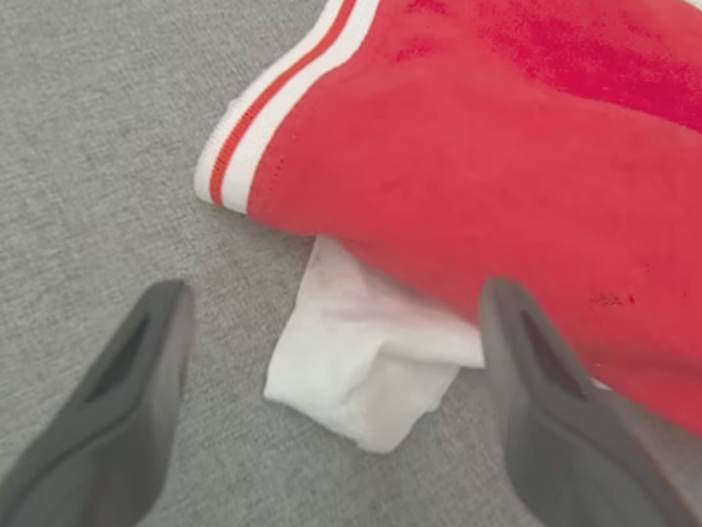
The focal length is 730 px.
**I'd like the distance from the camera to the spot at pixel (6, 143). In inches, please. Format: JSON**
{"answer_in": 7.8}

**depth from camera for the spot at pixel (418, 295)
In inches, please. Format: JSON**
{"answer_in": 7.0}

**depth check: the spot at pixel (571, 260) beyond the spot at pixel (167, 189)? Format: JSON**
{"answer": false}

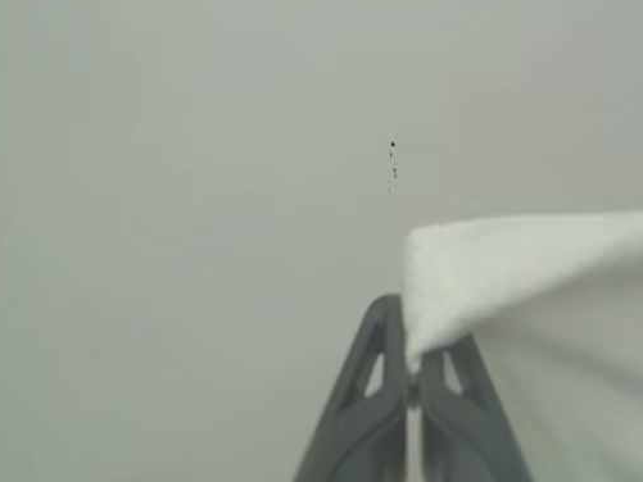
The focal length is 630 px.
**I'd like the distance from the camera to the spot at pixel (135, 114). In inches, please. Format: JSON**
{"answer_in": 22.8}

**depth from camera for the spot at pixel (130, 392)
In inches, please. Format: JSON**
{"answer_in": 23.1}

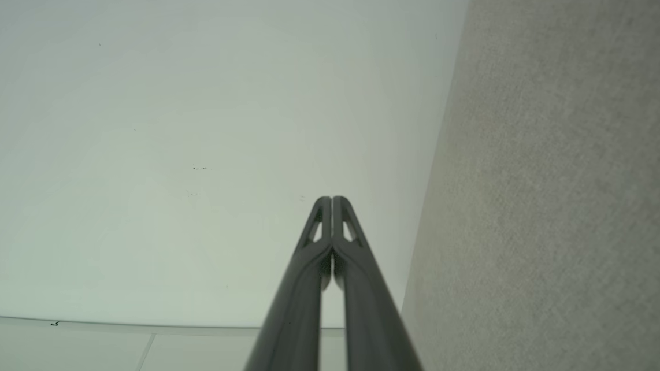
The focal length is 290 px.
**I'd like the distance from the camera to the spot at pixel (138, 259). In inches, please. Format: JSON**
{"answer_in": 30.4}

**depth from camera for the spot at pixel (140, 107)
In inches, please. Format: JSON**
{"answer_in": 23.2}

